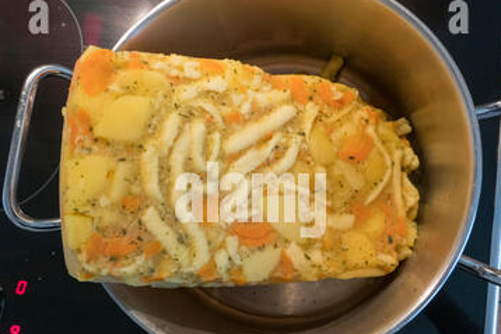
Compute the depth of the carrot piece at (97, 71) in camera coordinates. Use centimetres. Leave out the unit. 33
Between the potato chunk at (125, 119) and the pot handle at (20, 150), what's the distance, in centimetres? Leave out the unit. 6
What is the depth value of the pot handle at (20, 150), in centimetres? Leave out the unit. 33
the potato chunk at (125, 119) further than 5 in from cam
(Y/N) Y
